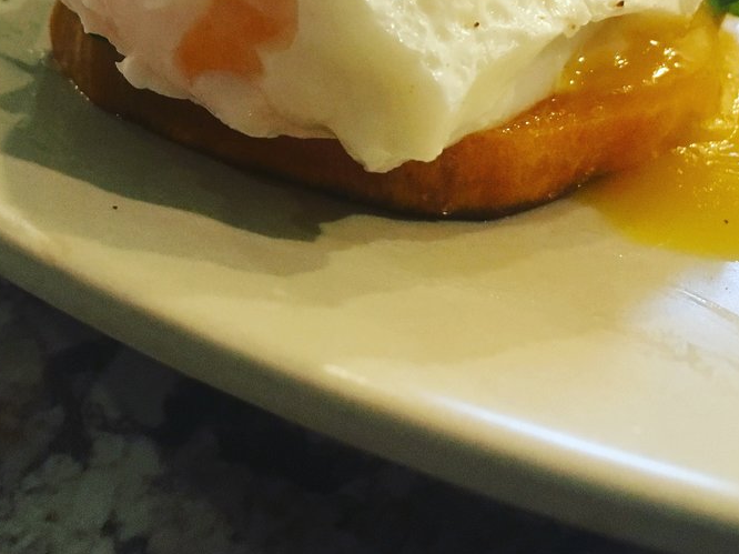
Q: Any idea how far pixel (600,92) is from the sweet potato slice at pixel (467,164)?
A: 1.9 centimetres
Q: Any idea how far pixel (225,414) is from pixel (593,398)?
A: 4.2 centimetres
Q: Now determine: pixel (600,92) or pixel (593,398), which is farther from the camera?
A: Pixel (600,92)
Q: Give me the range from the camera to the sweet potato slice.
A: 17.5 centimetres
